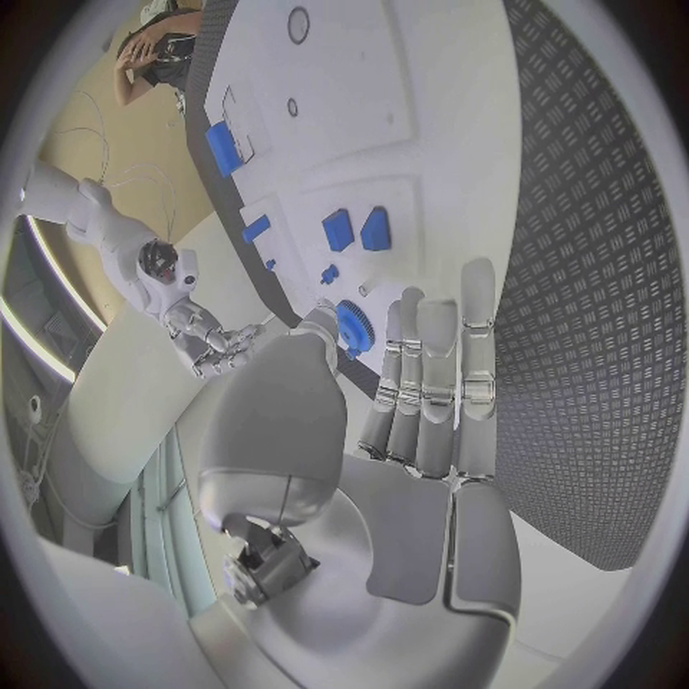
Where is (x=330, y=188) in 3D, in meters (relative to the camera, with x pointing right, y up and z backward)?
(-0.013, 0.095, -0.129)

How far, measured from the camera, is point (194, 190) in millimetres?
1311

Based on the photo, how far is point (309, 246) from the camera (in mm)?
208

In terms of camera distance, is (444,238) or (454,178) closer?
(454,178)

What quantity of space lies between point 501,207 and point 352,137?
0.09 metres

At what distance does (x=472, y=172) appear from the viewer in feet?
0.21

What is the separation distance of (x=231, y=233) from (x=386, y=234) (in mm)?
566

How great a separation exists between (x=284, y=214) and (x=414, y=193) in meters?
0.17

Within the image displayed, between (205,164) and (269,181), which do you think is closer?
(269,181)

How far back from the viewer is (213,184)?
1.292 feet

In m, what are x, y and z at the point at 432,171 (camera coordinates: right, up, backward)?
(0.042, 0.069, -0.077)

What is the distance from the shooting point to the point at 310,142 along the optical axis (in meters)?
0.11

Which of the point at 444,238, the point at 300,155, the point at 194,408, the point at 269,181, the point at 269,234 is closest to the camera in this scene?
the point at 444,238

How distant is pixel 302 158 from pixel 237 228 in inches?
15.82

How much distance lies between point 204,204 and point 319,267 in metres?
2.15

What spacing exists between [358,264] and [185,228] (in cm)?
229.4

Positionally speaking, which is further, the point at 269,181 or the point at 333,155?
the point at 269,181

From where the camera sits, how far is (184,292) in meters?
0.25

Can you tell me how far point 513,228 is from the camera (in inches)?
2.62

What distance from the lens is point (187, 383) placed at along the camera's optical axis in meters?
1.08

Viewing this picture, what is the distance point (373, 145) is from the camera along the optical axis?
86mm

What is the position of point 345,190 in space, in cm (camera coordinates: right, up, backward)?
(-0.2, 8.7, -12.0)

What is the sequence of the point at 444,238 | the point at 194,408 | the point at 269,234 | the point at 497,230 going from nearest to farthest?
1. the point at 497,230
2. the point at 444,238
3. the point at 269,234
4. the point at 194,408
